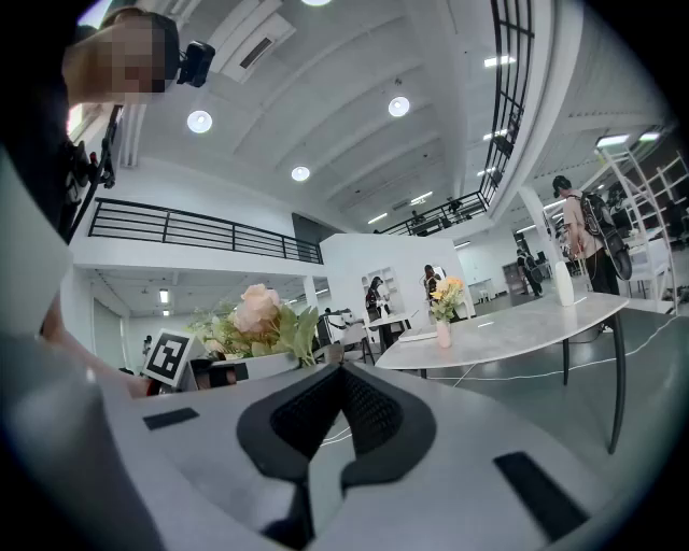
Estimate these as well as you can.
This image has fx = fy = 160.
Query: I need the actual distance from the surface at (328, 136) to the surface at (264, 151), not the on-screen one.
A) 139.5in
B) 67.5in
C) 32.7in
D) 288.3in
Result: B
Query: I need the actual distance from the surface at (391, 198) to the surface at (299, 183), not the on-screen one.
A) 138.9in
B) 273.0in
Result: A
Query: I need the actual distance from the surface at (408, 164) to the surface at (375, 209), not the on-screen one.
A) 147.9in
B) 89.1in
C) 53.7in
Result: B
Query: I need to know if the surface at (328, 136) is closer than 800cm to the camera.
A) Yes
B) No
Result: A
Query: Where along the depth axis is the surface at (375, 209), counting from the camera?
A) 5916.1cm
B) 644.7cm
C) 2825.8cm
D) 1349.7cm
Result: B
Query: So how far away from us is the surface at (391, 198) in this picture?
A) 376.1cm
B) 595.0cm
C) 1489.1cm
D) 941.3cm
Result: B
